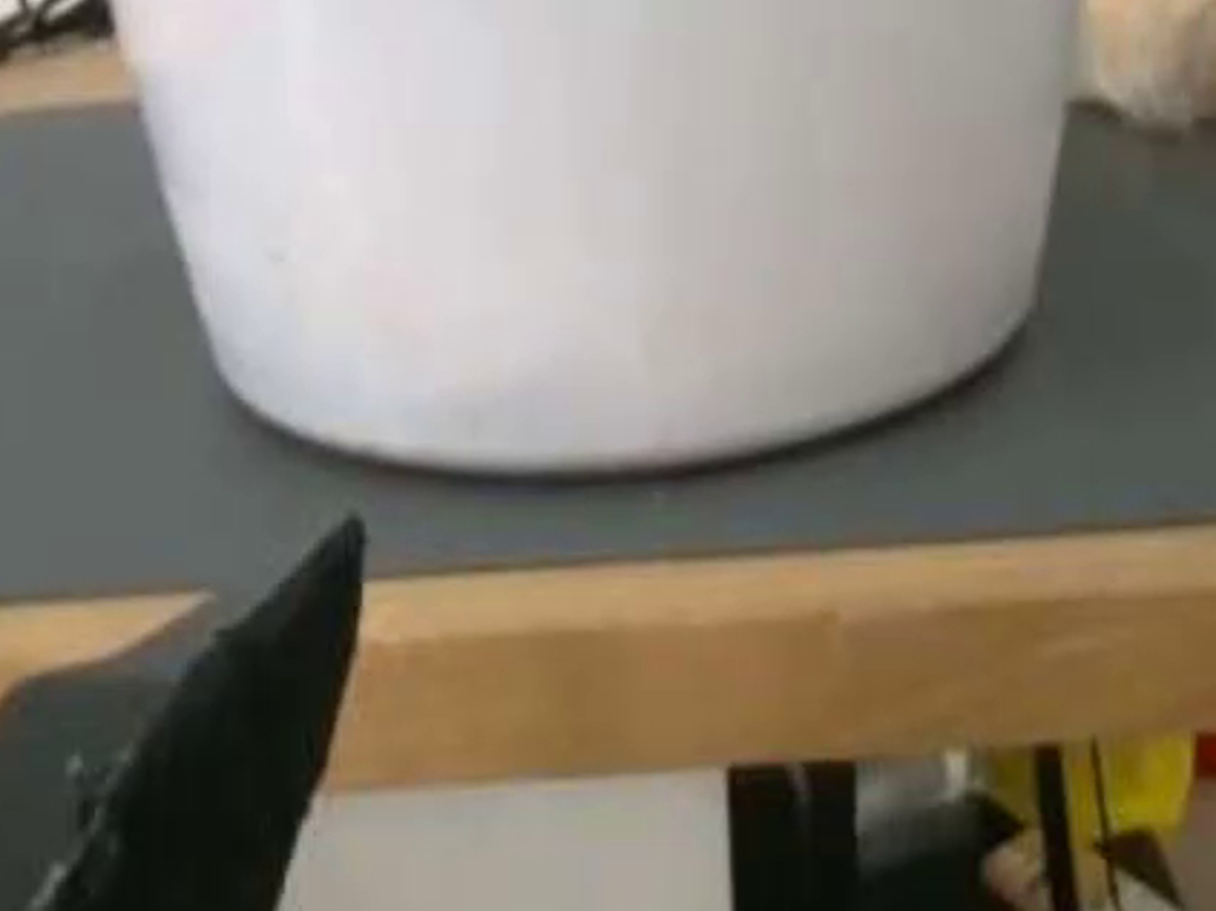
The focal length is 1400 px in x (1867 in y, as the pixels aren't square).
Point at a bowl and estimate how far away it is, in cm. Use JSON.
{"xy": [602, 90], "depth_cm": 23.8}
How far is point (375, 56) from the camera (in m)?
0.237
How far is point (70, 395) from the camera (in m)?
0.328
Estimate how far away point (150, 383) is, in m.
0.333
